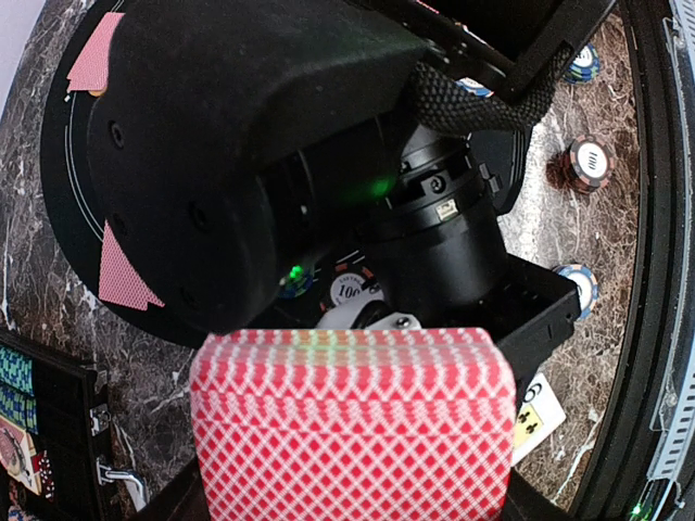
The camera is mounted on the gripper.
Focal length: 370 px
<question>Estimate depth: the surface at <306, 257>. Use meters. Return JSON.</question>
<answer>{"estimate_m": 0.067}</answer>
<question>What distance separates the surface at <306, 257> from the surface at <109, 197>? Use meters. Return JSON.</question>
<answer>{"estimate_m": 0.051}</answer>
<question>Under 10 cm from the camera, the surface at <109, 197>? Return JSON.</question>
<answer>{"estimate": true}</answer>
